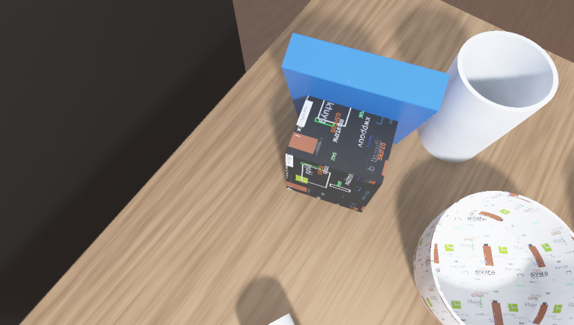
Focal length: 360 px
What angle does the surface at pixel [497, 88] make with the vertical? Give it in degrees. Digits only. 2
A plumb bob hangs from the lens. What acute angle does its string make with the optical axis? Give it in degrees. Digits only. 22
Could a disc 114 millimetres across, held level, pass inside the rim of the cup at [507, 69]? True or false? false
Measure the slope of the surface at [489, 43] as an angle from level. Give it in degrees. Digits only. 89
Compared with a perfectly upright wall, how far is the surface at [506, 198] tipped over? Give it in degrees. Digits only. 1
